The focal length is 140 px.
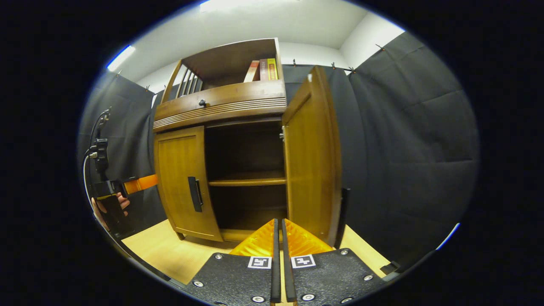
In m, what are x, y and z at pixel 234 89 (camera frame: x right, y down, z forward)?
(-0.122, -0.244, 0.372)

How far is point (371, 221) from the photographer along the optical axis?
69.1 centimetres

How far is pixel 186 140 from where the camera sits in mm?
391

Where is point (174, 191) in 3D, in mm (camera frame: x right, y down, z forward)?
(-377, 153, 400)

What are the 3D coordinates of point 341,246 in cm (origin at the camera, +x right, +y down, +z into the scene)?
(27.4, 40.7, 37.1)

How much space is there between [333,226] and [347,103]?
3.315 feet

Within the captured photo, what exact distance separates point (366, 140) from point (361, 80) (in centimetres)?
56.5

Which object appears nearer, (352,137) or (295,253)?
(295,253)

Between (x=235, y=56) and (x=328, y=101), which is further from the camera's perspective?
(x=235, y=56)

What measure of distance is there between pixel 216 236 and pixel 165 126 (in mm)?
509

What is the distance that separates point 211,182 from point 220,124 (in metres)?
0.21

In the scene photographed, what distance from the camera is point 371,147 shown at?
30.41 inches

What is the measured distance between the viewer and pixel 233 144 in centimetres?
68.4

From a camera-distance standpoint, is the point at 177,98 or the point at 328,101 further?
the point at 177,98

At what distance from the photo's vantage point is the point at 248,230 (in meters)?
0.46

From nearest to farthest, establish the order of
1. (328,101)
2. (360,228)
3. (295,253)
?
(295,253)
(328,101)
(360,228)

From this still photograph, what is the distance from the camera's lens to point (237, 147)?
0.68m

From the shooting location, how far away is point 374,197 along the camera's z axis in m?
0.72

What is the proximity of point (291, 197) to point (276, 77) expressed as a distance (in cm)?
54.6

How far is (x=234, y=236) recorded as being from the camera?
419mm

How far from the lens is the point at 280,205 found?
2.245 feet

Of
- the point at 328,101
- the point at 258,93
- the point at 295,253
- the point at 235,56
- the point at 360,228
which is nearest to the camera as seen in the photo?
the point at 295,253

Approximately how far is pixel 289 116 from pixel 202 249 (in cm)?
68.3
